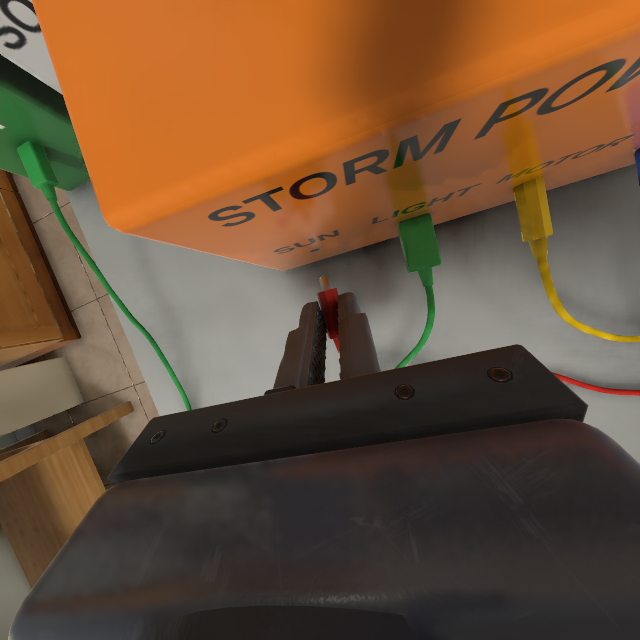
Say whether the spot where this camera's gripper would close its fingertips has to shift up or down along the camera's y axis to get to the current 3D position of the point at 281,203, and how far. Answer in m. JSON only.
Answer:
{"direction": "up", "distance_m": 0.030}

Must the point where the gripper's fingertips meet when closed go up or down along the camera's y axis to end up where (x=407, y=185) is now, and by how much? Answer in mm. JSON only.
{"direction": "up", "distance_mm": 43}

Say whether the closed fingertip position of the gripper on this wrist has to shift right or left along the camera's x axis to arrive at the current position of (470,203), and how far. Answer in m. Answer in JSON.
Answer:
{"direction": "right", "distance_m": 0.081}

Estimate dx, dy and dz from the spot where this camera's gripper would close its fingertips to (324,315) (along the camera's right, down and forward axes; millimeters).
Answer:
(-5, 3, -4)

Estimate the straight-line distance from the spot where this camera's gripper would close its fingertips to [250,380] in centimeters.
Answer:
11.9

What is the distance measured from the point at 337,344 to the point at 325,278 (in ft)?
0.14

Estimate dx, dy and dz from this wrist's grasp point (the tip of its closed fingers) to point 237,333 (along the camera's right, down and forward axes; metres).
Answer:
(-0.083, 0.018, 0.069)

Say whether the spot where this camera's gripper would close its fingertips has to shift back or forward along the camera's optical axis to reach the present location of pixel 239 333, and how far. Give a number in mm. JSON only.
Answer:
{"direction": "forward", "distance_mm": 69}

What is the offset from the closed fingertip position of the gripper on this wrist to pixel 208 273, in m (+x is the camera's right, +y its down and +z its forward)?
(-0.108, -0.036, 0.067)

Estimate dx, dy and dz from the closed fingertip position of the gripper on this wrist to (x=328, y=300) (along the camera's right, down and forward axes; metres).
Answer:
(-0.002, -0.006, -0.007)

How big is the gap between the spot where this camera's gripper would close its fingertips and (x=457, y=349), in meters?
0.11

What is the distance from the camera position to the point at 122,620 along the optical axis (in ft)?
0.13

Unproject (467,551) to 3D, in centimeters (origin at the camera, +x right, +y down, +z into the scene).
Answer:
(2.0, 3.1, 3.3)

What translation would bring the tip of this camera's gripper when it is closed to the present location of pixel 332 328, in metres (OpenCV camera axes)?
(0.000, 0.011, -0.005)

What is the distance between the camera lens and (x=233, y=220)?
0.08 m

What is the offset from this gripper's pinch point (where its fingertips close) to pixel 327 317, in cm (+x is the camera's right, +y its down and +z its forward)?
(-0.3, 0.4, -0.5)

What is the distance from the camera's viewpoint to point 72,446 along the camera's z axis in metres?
1.01

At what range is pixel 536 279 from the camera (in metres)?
0.18
